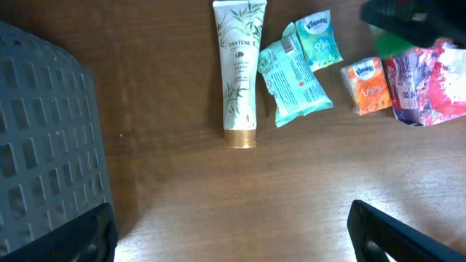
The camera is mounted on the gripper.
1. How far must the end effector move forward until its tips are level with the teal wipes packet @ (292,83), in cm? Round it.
Looks like 25 cm.
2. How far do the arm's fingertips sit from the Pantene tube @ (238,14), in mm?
roughly 306 mm
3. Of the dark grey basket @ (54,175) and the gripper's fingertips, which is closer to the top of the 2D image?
The dark grey basket @ (54,175) is nearer the top of the 2D image than the gripper's fingertips.
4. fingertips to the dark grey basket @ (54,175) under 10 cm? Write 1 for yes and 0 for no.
0
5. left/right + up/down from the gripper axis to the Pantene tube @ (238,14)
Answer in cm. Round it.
Go 1 cm to the right and 7 cm up.
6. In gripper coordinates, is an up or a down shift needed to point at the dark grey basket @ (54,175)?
Move down.
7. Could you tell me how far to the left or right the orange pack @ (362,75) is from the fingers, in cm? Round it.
Something like 19 cm to the right.
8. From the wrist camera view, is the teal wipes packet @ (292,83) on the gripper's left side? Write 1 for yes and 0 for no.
0
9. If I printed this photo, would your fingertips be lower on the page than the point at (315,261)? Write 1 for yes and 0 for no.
0.
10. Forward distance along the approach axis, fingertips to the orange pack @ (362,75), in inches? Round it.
Looks like 11 in.
